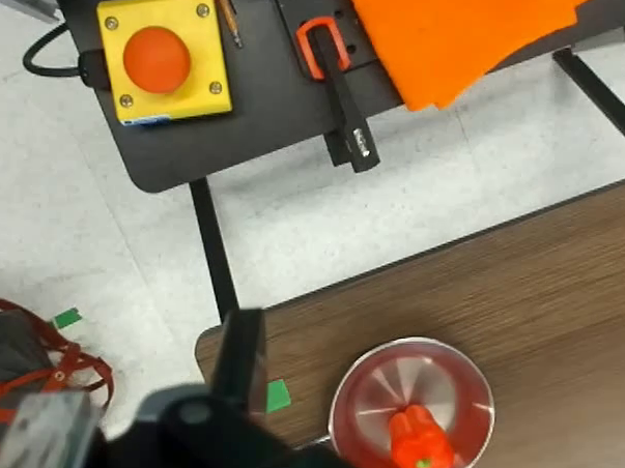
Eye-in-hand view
quick check: the yellow stop-button box at (163, 57) or the plate at (401, 379) closer to cam?
The yellow stop-button box.

Give the depth of the pepper at (421, 450) relative to the camera. (Unit: centimetres)
61.1 cm.

Does point (222, 218) or the table at (576, 335) sit farther from the camera?
Point (222, 218).

Is the camera more than 300 cm away from point (33, 297)? Yes or no?
No.

Estimate, in the real 3D scene, the distance from point (29, 283) to the plate at (401, 379). (Unit: centimetres)
88.4 cm.

the depth at point (341, 351), in centimetres?
64.3 cm.

